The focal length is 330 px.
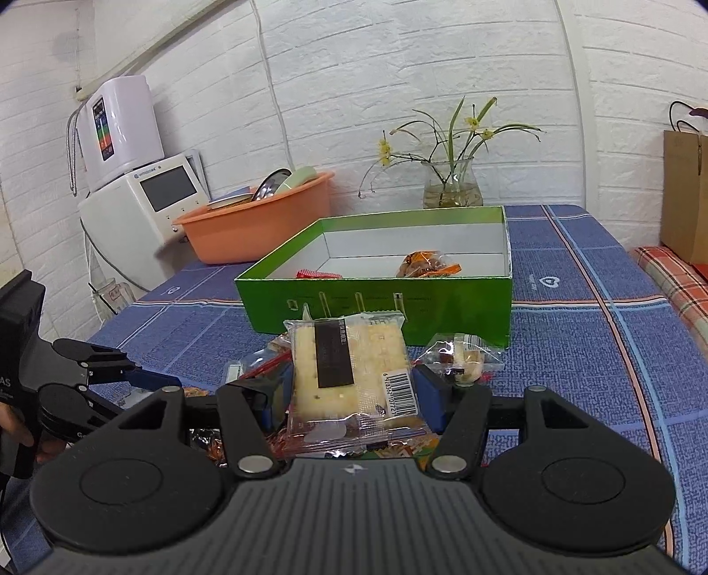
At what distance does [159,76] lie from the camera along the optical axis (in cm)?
73.2

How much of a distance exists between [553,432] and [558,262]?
39.0 centimetres

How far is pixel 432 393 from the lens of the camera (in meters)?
0.10

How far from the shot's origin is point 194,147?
82.0cm

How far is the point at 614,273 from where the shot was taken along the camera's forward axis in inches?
12.50

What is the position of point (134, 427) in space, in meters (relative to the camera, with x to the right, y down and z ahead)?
(-0.055, 0.035, 0.063)

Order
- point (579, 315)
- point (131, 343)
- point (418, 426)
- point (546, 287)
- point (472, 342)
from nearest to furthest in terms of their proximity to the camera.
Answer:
point (418, 426)
point (472, 342)
point (579, 315)
point (546, 287)
point (131, 343)

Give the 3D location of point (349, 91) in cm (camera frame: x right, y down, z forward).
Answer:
(-1.4, -42.4, 62.7)

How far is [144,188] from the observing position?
0.68 meters

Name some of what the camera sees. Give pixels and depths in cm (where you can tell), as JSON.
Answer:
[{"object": "orange packet", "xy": [425, 266], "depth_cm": 35.1}, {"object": "clear cracker packet", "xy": [350, 376]}, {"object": "green box", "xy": [376, 305]}]

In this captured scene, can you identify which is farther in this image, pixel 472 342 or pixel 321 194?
pixel 321 194

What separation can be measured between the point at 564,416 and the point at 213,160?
3.171 feet

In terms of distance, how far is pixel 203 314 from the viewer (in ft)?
1.48

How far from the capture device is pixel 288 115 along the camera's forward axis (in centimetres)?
69.6

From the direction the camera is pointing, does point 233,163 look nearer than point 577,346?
No

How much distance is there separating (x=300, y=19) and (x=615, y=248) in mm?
772

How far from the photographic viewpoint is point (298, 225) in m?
0.58

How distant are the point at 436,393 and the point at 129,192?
861 millimetres
